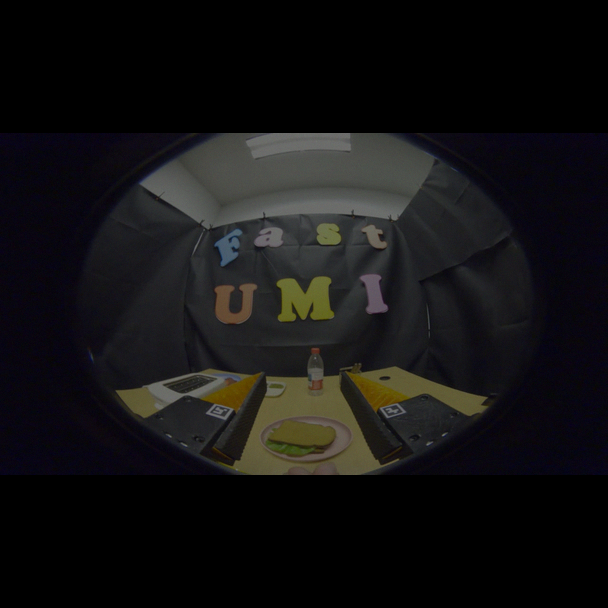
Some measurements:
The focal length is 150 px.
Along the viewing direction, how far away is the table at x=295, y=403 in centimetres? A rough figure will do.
45 cm
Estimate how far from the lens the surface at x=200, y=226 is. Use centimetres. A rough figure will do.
92 cm
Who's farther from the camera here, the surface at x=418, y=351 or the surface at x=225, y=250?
The surface at x=225, y=250
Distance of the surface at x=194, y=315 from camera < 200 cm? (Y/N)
Y
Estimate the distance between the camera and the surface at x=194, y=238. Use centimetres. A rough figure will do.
89 cm
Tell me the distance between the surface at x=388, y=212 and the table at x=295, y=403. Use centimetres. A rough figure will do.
193 cm
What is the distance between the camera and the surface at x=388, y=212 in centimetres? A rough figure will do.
114 cm
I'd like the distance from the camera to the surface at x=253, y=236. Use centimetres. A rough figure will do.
107 cm
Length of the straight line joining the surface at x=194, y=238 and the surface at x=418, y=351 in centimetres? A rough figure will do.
207 cm
